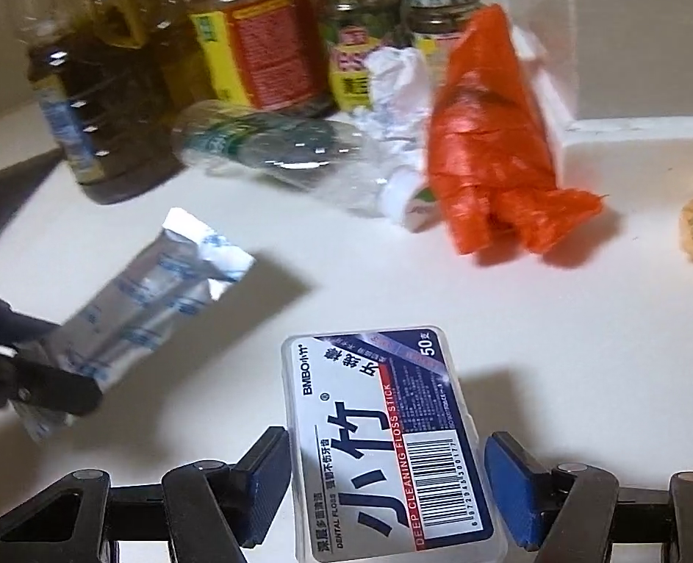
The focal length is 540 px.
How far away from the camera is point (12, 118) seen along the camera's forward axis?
0.659m

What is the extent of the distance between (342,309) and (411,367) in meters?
0.129

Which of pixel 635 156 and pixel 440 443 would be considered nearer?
pixel 440 443

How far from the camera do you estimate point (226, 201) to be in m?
0.388

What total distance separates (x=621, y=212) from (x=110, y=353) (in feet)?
0.872

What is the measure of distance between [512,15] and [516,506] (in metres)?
0.410

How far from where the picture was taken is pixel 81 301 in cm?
34.0

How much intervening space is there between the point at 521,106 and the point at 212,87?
300 mm

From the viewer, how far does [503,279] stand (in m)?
0.264

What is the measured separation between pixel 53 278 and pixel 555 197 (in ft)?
1.137

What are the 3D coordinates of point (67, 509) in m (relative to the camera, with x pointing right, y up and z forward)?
(-0.047, -0.037, 0.077)

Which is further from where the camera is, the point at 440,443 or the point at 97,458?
the point at 97,458

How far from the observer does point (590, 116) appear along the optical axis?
25.0 centimetres

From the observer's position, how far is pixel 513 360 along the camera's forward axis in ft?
0.740

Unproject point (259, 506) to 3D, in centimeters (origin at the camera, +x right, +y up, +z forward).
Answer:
(-1.8, -4.5, 10.5)

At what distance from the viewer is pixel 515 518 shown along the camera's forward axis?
0.331ft

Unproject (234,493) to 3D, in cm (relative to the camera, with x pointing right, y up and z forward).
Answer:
(-2.2, -4.1, 9.9)

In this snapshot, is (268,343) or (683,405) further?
(268,343)

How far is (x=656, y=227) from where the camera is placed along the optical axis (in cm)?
26.2

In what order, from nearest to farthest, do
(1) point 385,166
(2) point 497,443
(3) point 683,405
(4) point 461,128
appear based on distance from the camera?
(2) point 497,443 < (3) point 683,405 < (4) point 461,128 < (1) point 385,166

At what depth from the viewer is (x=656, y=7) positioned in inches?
8.11

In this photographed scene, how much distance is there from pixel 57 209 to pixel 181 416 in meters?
0.328

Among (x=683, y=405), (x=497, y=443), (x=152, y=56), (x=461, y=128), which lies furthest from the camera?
(x=152, y=56)
